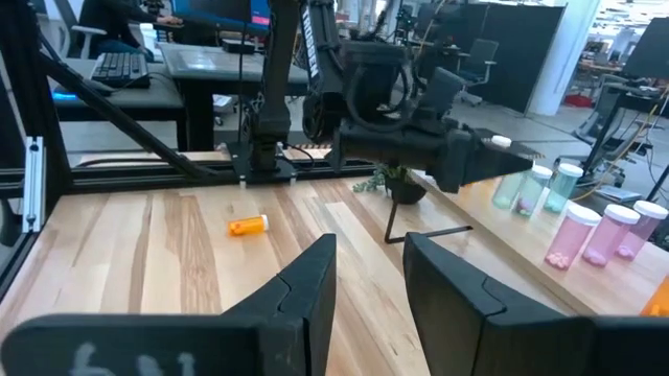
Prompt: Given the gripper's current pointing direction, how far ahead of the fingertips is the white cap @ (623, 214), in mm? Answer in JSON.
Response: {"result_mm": 198}

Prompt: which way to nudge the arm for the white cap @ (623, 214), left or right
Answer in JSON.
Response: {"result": "right"}

